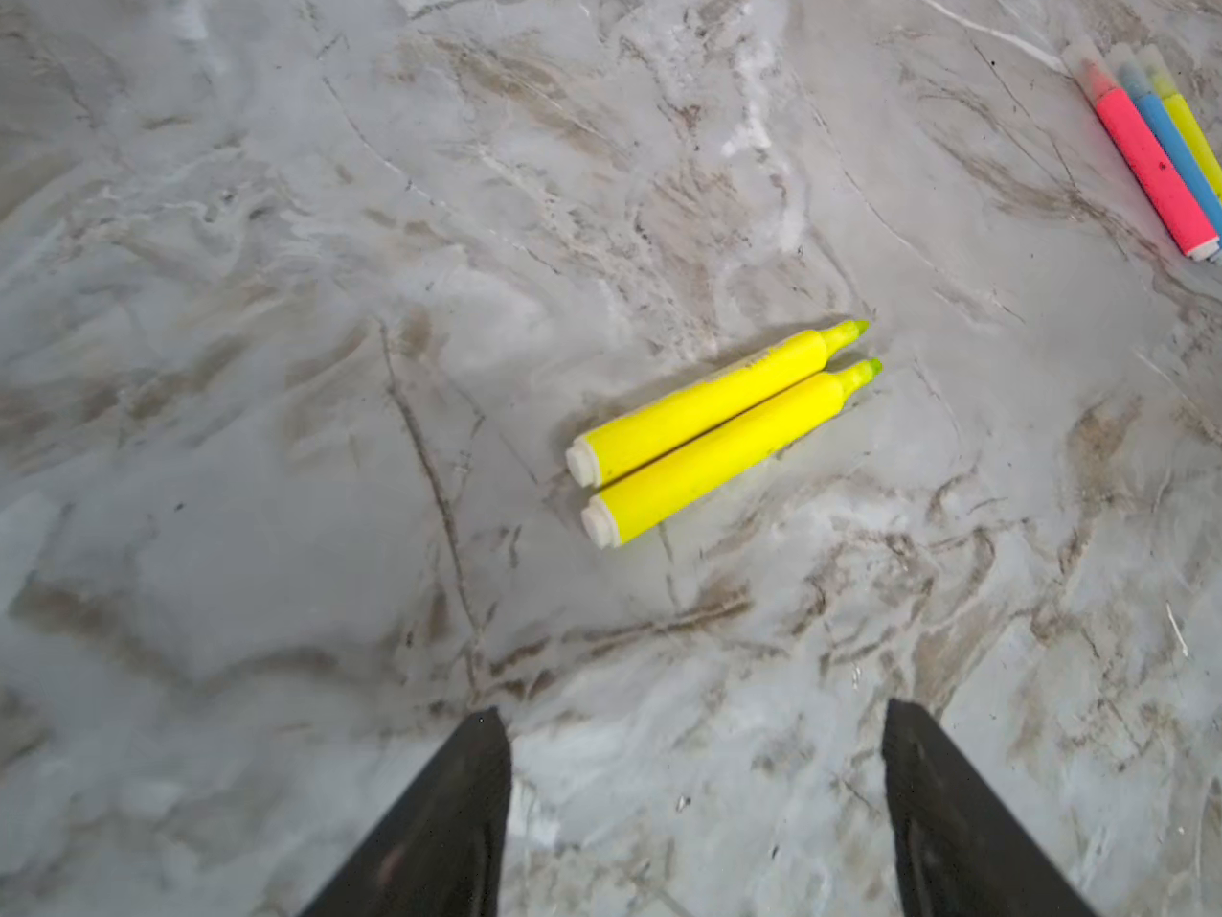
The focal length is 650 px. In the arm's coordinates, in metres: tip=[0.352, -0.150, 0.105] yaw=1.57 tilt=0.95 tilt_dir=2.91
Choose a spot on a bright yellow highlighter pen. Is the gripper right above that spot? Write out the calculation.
Bright yellow highlighter pen: at (640, 501)
Going straight down, the gripper lands at: (584, 738)
Gap right in the picture ≈ 0.010 m
Gap up in the picture ≈ 0.058 m
Picture right, in the arm's axes = (cos(yaw), sin(yaw)) = (cos(1.57), sin(1.57)) = (0.001, 1.000)
Picture up, in the arm's axes = (-sin(yaw), cos(yaw)) = (-1.000, 0.001)
Move = gap right × picture right + gap up × picture up = 0.010 × (0.001, 1.000) + 0.058 × (-1.000, 0.001) = (-0.058, 0.010) m
Target = tip + move = (0.352, -0.150) + (-0.058, 0.010) = (0.294, -0.140) m
Distance to move = √((-0.058)² + 0.010²) = 0.059 m
Lined up (within 0.02 m)? 0.059 ≥ 0.02, so no
